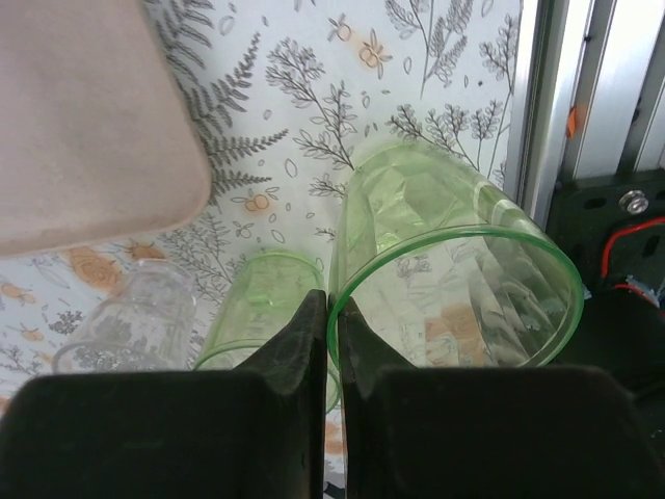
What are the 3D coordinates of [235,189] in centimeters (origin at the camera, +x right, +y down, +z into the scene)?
(-5.0, -3.2, 21.8)

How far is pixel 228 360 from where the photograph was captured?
18.4 centimetres

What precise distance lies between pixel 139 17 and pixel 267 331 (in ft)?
0.461

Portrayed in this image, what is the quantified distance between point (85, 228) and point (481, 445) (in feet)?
0.819

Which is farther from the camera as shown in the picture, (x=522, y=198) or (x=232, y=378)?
(x=522, y=198)

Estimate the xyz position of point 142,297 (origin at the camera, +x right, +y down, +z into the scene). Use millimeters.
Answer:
(-100, 25, 217)

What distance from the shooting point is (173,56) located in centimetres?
17.5

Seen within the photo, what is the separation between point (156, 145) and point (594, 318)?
256 mm

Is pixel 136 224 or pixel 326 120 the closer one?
pixel 326 120

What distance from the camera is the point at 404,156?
195 mm

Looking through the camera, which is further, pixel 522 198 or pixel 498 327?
pixel 522 198

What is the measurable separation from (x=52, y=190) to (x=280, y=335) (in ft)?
0.604

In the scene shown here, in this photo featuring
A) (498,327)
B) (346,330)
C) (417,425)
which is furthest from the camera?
(498,327)

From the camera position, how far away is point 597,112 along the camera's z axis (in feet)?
0.624

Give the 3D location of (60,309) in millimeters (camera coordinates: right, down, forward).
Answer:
(-186, 41, 281)

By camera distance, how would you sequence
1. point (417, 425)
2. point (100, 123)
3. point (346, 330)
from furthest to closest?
point (100, 123) > point (346, 330) > point (417, 425)

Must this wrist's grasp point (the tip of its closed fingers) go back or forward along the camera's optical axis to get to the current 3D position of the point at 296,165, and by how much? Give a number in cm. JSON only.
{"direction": "forward", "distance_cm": 5.9}

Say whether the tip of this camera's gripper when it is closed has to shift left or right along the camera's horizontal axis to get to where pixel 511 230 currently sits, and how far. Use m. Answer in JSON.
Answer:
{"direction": "right", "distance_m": 0.057}

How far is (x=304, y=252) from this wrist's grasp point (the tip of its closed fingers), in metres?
0.099

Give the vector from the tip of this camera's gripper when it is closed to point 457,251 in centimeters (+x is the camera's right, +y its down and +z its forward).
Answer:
(5.8, -1.8, 3.6)

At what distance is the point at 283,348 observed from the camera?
0.092 m

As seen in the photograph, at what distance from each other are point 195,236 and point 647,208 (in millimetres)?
246

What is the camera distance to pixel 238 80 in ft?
0.596

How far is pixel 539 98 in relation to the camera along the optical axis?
7.27 inches

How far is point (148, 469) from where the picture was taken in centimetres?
2.9

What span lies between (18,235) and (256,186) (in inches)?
5.66

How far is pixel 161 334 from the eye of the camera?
0.679 feet
